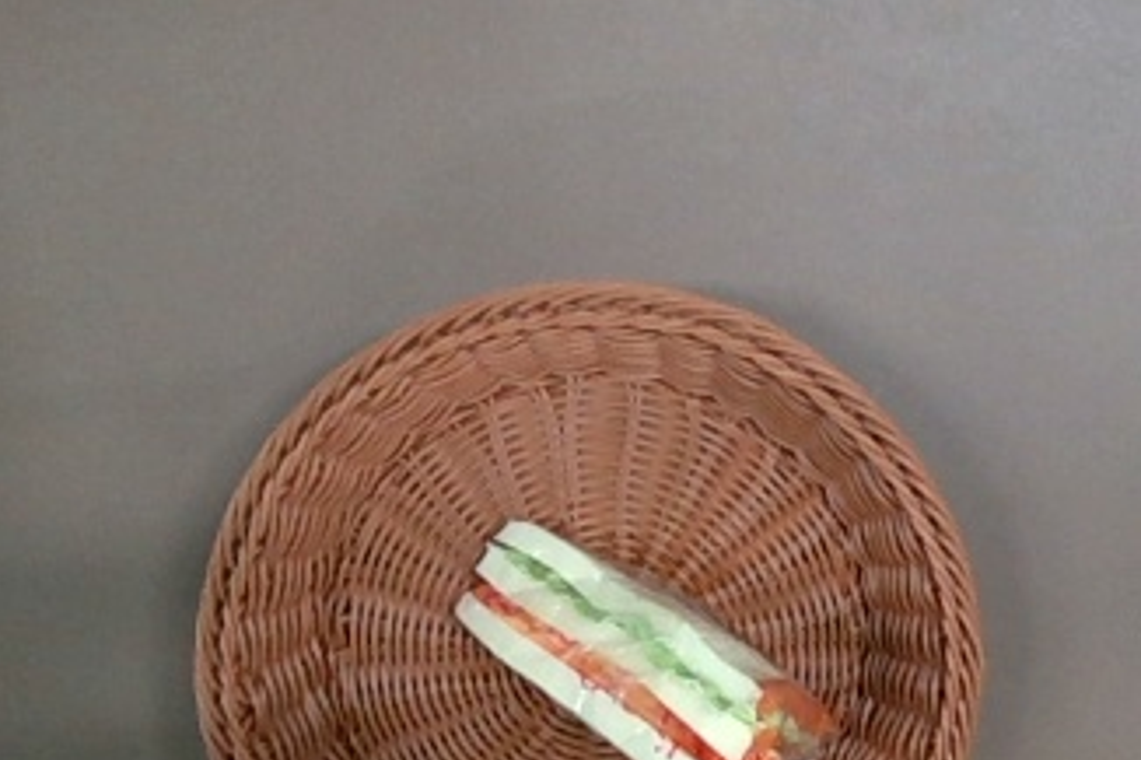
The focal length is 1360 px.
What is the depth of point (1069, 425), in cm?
56.0
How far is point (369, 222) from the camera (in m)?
0.53
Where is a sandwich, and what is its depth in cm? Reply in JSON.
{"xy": [649, 663], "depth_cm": 46.8}
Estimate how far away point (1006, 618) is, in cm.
57.2
